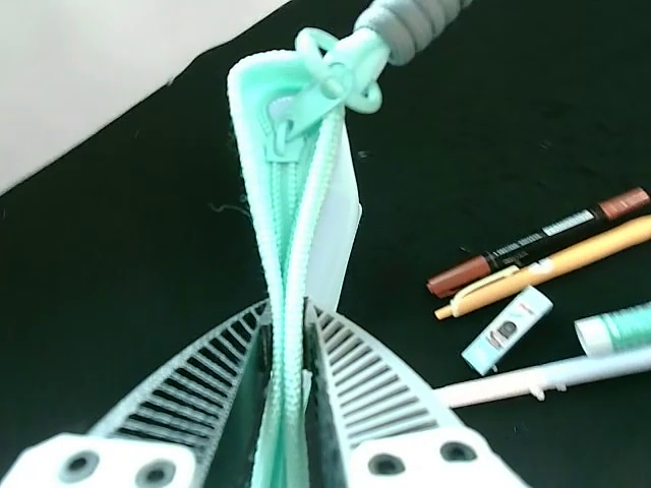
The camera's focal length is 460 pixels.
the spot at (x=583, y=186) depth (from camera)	29.0 centimetres
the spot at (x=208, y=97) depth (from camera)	41.4 centimetres
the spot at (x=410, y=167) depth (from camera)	33.1 centimetres
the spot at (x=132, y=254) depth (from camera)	39.1 centimetres
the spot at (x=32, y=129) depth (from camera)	47.6 centimetres
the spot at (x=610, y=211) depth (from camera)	27.8 centimetres
